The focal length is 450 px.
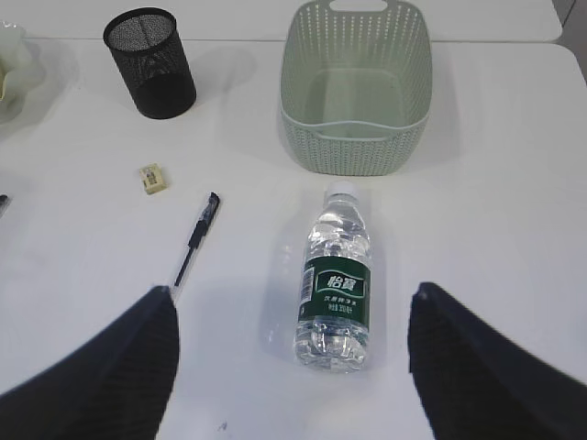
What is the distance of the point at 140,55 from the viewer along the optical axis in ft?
1.60

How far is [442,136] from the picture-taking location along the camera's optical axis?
1.723ft

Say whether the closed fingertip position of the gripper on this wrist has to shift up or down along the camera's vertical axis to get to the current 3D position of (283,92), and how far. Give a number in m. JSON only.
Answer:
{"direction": "up", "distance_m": 0.143}

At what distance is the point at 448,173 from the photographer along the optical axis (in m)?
0.49

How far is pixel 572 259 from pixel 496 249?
68mm

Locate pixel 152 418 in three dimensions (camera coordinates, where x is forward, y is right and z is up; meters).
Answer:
(0.101, -0.032, -0.047)

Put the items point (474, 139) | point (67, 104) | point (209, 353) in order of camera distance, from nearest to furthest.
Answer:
point (209, 353), point (474, 139), point (67, 104)

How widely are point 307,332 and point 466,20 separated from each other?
0.51 metres

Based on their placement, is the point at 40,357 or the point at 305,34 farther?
the point at 305,34

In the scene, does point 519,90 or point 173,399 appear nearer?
point 173,399

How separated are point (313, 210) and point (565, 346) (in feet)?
0.85

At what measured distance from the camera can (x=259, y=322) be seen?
16.42 inches

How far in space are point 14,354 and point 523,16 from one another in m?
0.73

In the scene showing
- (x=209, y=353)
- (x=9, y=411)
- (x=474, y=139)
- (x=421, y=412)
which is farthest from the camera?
(x=474, y=139)

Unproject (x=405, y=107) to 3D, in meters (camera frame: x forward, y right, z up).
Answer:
(0.544, 0.133, 0.117)

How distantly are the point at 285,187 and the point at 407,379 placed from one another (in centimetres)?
22.9

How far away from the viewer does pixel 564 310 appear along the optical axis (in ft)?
1.33

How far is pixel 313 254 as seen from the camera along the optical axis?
400mm

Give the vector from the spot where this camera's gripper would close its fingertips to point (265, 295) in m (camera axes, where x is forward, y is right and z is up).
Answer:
(0.310, -0.027, -0.062)

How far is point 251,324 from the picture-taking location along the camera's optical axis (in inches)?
16.39

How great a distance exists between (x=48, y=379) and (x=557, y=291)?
1.452 feet

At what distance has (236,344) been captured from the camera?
40.7cm

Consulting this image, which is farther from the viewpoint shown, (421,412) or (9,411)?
(421,412)

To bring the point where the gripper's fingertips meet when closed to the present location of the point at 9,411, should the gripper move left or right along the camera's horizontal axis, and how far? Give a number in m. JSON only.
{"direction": "left", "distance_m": 0.041}

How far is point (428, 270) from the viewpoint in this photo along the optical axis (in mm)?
434

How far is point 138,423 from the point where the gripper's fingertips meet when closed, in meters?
0.05

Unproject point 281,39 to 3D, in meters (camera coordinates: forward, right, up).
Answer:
(0.638, -0.020, 0.232)
